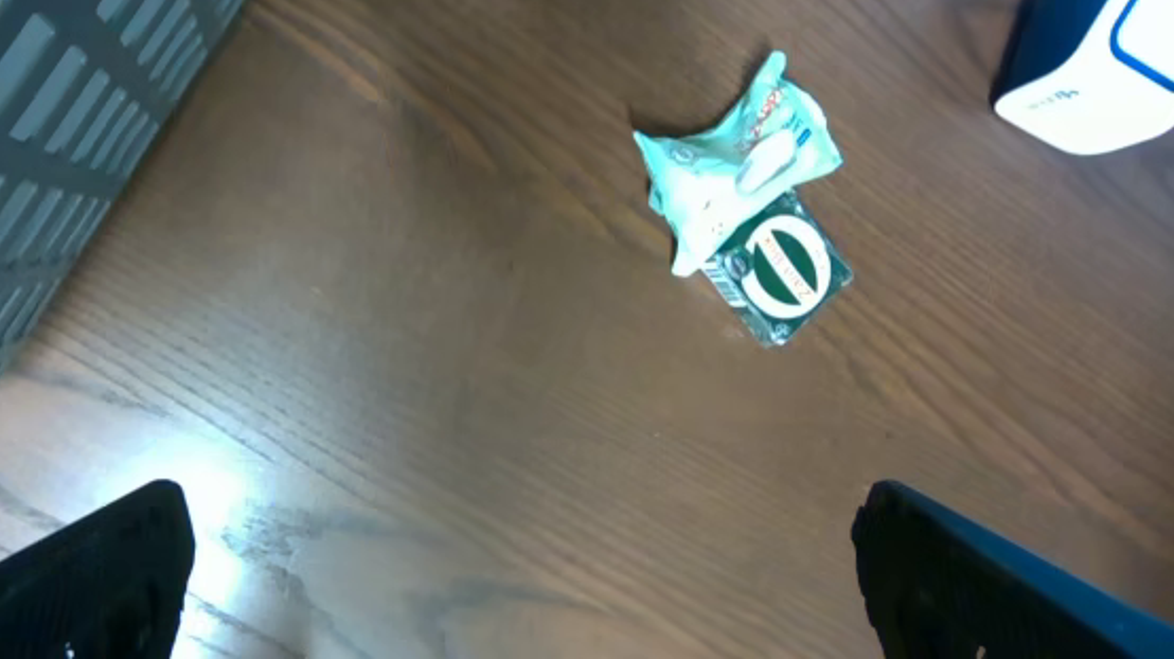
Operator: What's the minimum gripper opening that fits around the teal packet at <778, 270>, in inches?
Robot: ~2.6 inches
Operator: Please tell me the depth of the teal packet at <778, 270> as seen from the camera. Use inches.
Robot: ~14.8 inches
